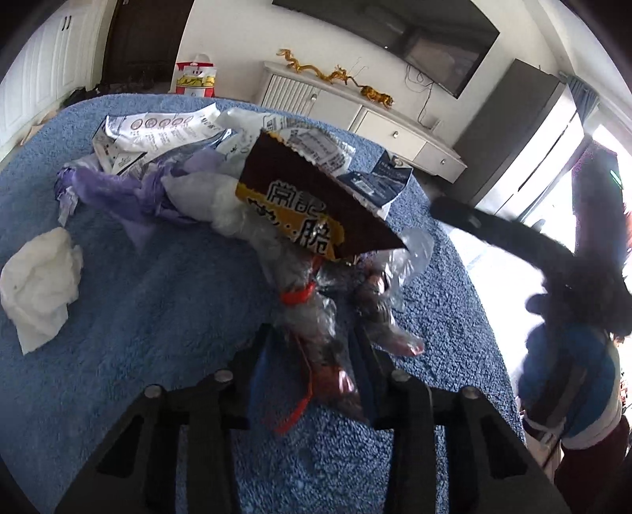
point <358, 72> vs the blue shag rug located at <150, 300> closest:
the blue shag rug located at <150, 300>
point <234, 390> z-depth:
72 millimetres
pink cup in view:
no
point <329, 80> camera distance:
1211 millimetres
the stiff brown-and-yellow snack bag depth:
107 millimetres
